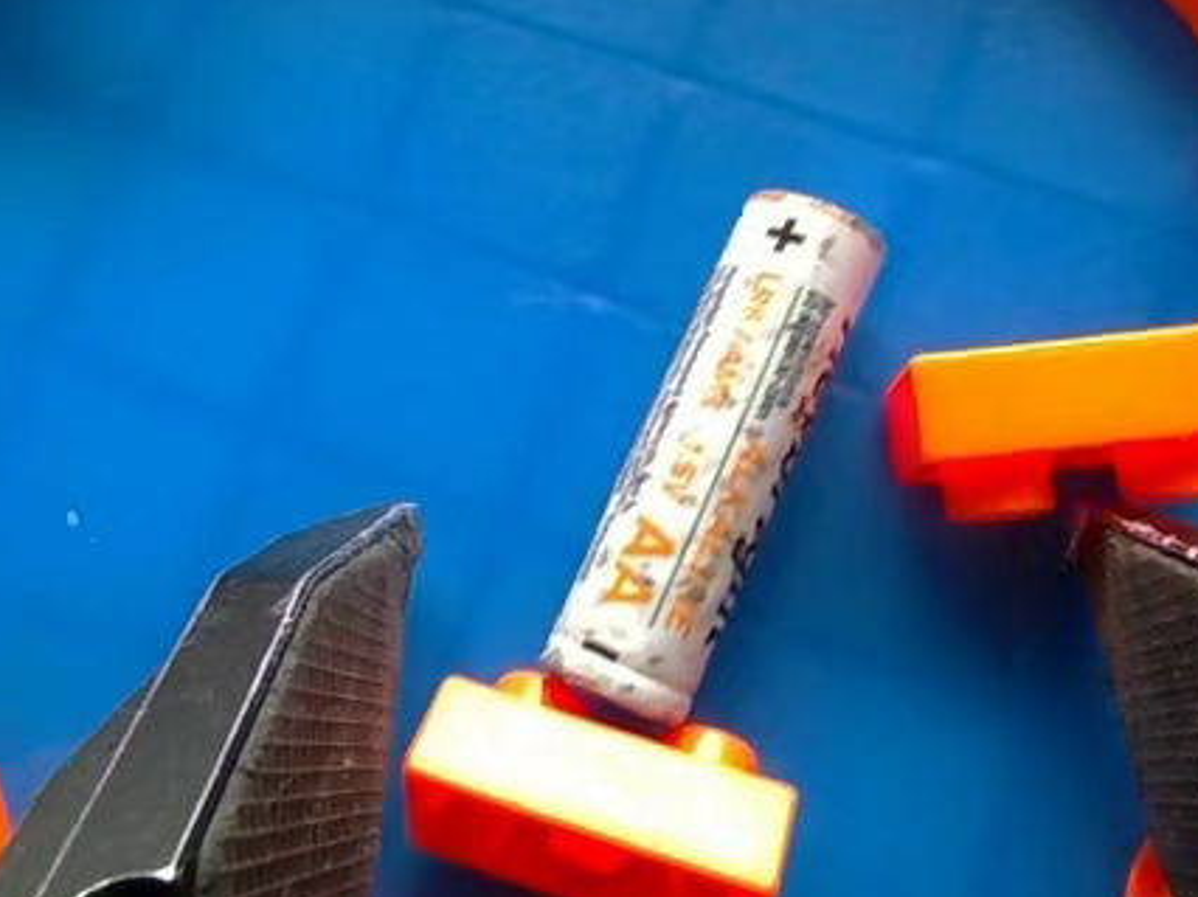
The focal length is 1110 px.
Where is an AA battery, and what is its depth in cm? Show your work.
Pixel: (715, 456)
Endpoints: (608, 699), (823, 201)
Size in pixels = sqrt((823 - 608)^2 + (699 - 201)^2) = 542 px
True size: about 5.1 cm
Distance from the camera = focal length * true size / size in pixels = 1110 * 5.1 / 542 = 10.4 cm
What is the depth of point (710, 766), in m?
0.10
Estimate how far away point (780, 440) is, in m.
0.10
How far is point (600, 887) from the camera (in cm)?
9.7
